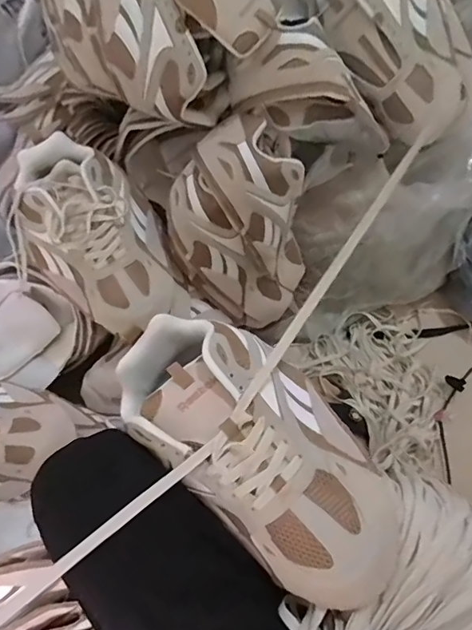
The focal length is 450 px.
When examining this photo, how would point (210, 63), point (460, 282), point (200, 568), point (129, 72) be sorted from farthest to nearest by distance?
point (460, 282)
point (210, 63)
point (129, 72)
point (200, 568)

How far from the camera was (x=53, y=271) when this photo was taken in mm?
596

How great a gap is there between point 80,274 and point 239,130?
26.2 centimetres

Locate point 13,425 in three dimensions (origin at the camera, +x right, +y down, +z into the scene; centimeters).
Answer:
(-28.5, 14.4, 57.3)

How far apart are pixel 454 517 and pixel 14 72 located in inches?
33.71

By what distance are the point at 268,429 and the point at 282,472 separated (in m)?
0.033

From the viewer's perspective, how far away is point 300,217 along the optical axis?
0.707m

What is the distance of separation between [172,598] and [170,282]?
0.404m

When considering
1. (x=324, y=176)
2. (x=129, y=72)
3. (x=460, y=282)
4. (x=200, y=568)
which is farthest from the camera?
(x=460, y=282)

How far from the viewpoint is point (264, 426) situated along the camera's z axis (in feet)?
1.102

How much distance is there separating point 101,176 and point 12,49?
0.348 m

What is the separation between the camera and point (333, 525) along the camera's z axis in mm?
300

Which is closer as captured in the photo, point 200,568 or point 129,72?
point 200,568

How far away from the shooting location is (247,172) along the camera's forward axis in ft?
1.825

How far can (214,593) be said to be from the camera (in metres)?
0.311

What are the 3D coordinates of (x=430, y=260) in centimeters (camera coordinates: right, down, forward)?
(31.1, -8.4, 72.9)

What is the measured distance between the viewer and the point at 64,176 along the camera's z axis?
1.912ft

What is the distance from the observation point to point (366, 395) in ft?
2.324

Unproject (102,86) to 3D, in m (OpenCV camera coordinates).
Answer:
(-0.163, -0.276, 0.589)

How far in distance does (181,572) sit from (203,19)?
53.4 centimetres

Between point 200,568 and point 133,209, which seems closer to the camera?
point 200,568

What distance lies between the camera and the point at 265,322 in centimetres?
71.5

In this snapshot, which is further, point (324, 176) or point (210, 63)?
point (324, 176)
